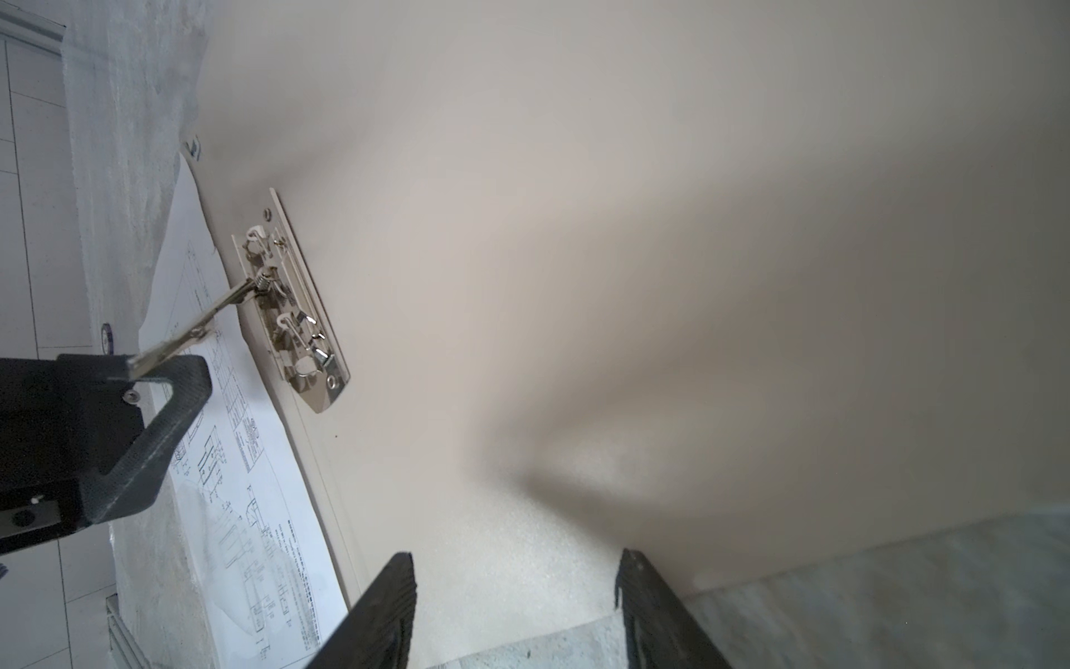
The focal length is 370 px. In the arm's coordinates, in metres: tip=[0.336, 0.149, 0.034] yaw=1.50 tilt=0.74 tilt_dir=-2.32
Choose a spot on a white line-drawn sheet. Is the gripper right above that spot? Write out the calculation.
White line-drawn sheet: at (258, 547)
Where the gripper would land: (551, 537)
Gap right in the picture ≈ -0.208 m
Gap up in the picture ≈ -0.063 m
Picture right, in the arm's axes = (cos(yaw), sin(yaw)) = (cos(1.50), sin(1.50)) = (0.071, 0.997)
Picture up, in the arm's axes = (-sin(yaw), cos(yaw)) = (-0.997, 0.071)
Move = gap right × picture right + gap up × picture up = -0.208 × (0.071, 0.997) + (-0.063) × (-0.997, 0.071) = (0.048, -0.212) m
Goal = tip + move = (0.336, 0.149) + (0.048, -0.212) = (0.384, -0.063) m
Distance to move = √(0.048² + (-0.212)²) = 0.217 m
Lined up (within 0.02 m)? 0.217 ≥ 0.02, so no
